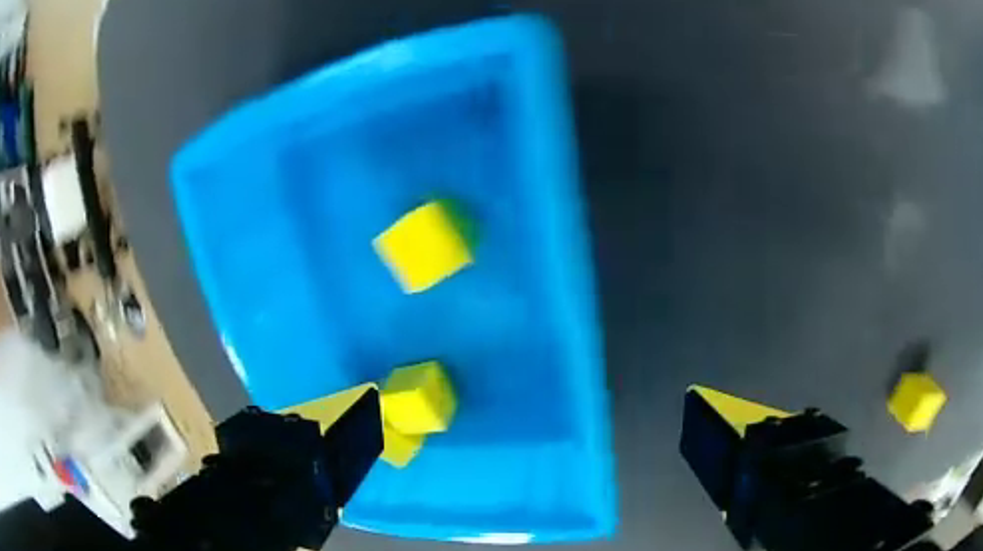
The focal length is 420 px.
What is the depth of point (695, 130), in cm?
17.7
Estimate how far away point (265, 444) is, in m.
0.067
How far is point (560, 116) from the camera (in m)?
0.120
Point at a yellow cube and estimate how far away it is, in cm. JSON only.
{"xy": [424, 249], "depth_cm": 17.5}
